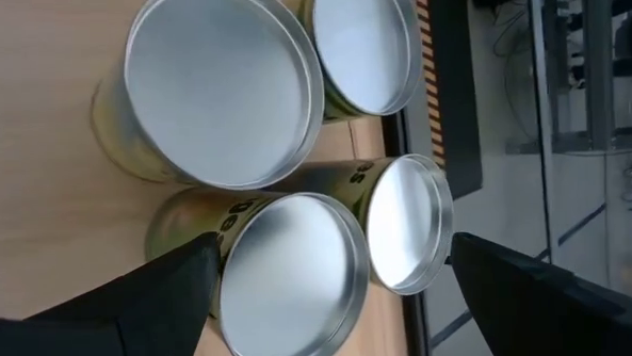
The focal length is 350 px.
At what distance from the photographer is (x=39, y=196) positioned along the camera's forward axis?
6.24 inches

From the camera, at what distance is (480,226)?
7.261 feet

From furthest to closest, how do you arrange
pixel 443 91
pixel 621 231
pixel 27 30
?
pixel 621 231, pixel 443 91, pixel 27 30

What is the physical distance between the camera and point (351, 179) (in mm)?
169

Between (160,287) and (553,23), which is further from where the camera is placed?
(553,23)

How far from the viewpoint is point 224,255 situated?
0.114m

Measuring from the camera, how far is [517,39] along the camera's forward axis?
2532mm

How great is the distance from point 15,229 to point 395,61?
0.194 meters

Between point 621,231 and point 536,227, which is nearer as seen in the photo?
point 536,227

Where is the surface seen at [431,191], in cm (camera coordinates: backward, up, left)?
(-18.3, -0.7, -6.1)

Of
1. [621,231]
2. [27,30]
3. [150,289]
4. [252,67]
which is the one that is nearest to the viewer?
[150,289]

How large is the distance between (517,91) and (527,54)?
1.115 ft

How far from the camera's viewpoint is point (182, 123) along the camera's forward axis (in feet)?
0.343

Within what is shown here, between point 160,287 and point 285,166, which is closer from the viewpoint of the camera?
point 160,287

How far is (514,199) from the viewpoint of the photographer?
252.8 centimetres

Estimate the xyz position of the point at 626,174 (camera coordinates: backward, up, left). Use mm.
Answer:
(-3797, 39, -3386)

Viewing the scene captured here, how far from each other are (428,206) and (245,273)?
107mm

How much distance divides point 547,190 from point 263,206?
138.35 inches

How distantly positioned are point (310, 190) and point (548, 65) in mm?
2877

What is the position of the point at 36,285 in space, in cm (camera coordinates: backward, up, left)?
(-15.7, -5.0, 13.1)

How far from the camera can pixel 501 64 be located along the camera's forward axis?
2385 mm

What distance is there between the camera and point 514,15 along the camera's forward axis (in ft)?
8.167

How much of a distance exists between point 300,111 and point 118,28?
12.1cm
